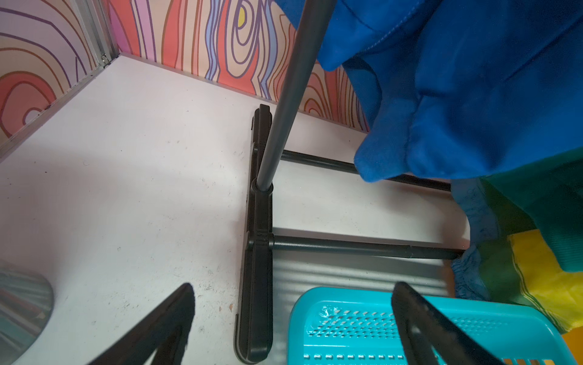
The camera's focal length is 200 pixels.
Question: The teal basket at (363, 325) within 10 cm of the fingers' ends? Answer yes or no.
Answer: No.

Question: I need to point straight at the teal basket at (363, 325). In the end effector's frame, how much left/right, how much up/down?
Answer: 8.0 cm right, 15.6 cm down.

